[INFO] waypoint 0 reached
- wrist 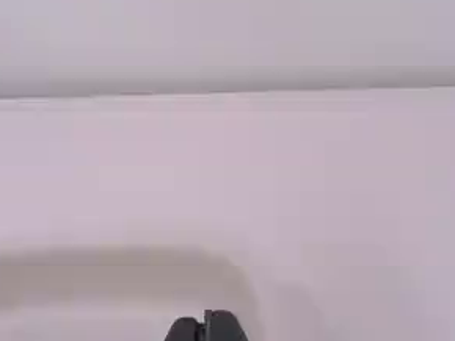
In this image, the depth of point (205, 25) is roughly 56.1 cm.
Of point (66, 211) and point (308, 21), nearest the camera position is point (66, 211).
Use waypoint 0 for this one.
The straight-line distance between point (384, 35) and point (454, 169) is 16.4 cm.
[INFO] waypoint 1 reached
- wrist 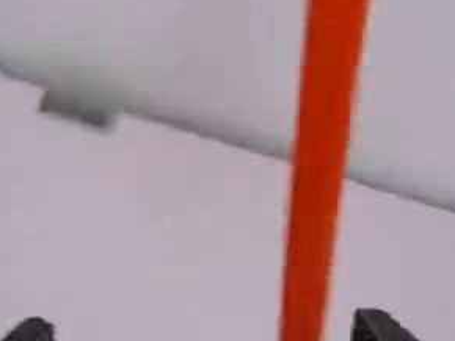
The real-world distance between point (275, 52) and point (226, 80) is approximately 5.2 cm.
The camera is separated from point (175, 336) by 44.1 cm.
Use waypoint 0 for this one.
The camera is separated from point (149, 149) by 49.6 cm.
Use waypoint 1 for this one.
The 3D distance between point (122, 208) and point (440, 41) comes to 28.7 cm.
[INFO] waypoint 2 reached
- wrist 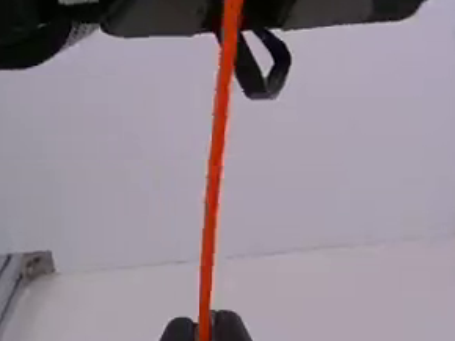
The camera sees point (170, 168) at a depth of 86.2 cm.
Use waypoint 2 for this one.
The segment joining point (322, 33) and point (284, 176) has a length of 20.7 cm.
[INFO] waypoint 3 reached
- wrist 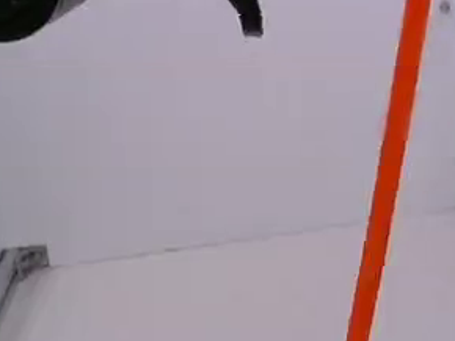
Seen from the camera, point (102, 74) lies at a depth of 80.9 cm.
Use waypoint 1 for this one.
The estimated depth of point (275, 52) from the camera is 51.3 cm.
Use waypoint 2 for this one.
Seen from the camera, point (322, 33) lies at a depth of 80.0 cm.
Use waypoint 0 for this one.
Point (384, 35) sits 57.6 cm from the camera.
